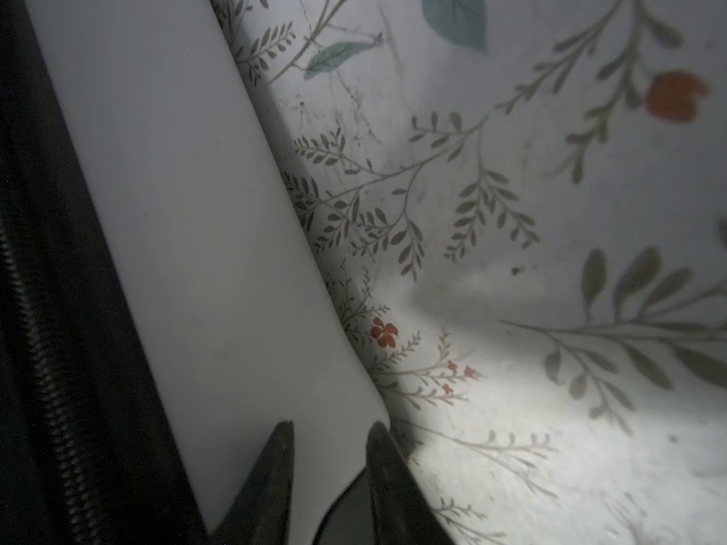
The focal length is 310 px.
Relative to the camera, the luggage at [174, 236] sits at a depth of 10 centimetres.
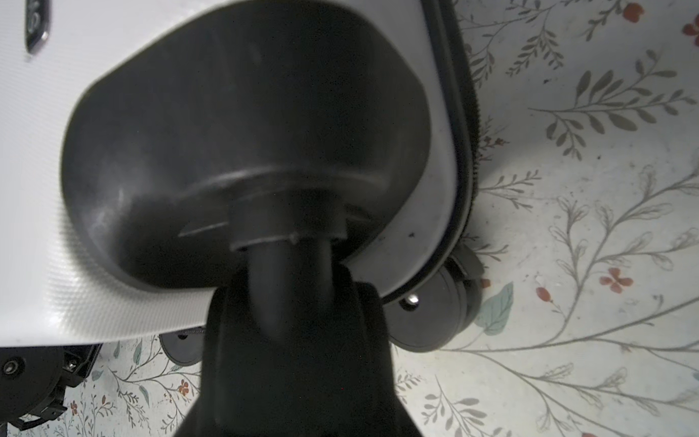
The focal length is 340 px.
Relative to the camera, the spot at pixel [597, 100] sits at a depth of 21 centimetres.
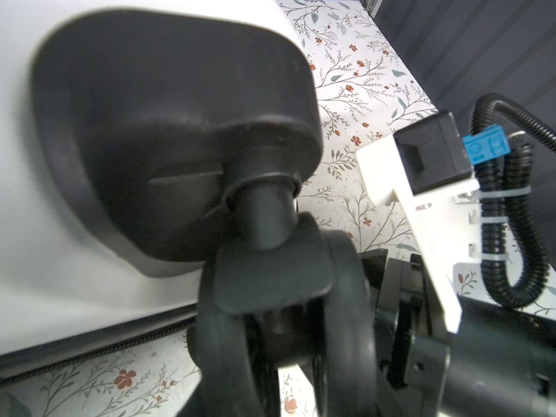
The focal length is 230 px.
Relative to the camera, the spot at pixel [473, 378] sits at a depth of 10 centimetres.
